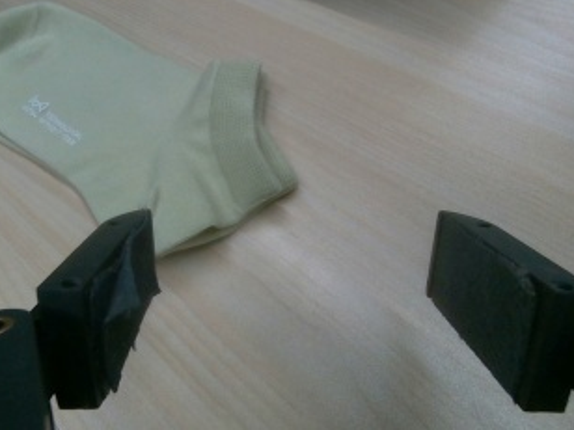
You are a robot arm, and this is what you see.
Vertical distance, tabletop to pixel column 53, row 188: 0.0 centimeters
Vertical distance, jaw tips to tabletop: 3.0 centimeters
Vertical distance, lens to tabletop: 13.1 centimeters
